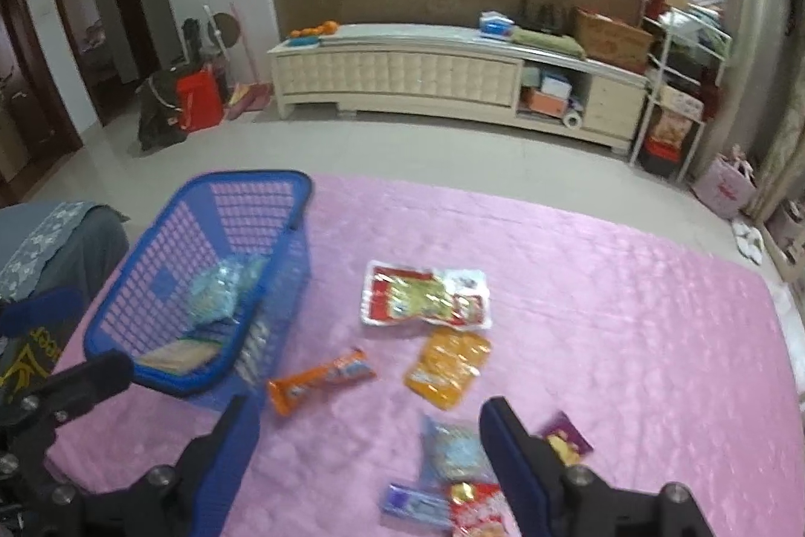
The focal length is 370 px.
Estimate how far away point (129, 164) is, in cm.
157.0
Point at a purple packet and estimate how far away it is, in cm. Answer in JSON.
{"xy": [565, 441], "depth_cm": 30.5}
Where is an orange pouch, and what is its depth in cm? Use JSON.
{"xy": [448, 368], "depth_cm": 36.4}
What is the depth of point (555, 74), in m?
1.180
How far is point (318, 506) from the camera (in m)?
0.297
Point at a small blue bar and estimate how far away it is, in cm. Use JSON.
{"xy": [414, 504], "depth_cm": 27.8}
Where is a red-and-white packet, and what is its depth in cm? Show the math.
Position in the image: (426, 296)
Edges: (361, 293), (489, 299)
Size in the image = √((489 − 361)² + (299 − 293)²) = 128 px
Real size ≈ 14.6 cm
Distance = focal length × real size / size in the image = 370 × 14.6 / 128 = 42.2 cm
